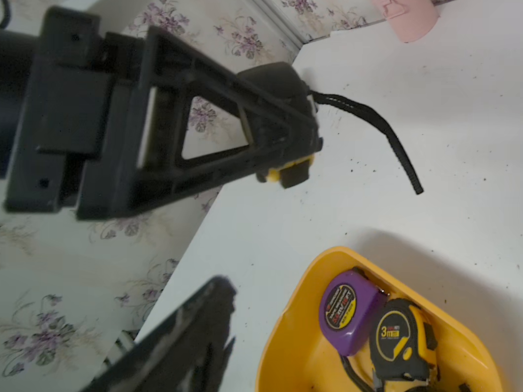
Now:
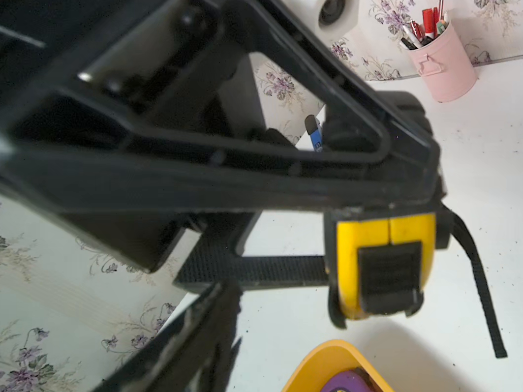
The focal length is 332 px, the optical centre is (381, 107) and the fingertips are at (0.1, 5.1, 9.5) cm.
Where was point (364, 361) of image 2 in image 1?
[360, 257]
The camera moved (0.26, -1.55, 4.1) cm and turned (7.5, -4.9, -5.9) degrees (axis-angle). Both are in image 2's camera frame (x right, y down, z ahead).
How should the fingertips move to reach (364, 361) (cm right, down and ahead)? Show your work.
In image 1: (360, 257)
Lens distortion: small, but non-square pixels can throw off triangulation
Estimated depth ≈ 28.9 cm
Right of the camera ≈ -1.5 cm
Down from the camera ≈ 20.7 cm
Offset = (right, down, depth) − fingertips = (-1.5, 20.7, 28.9) − (0.1, 5.1, 9.5) = (-1.6, 15.6, 19.4) cm
Between the fingers? no
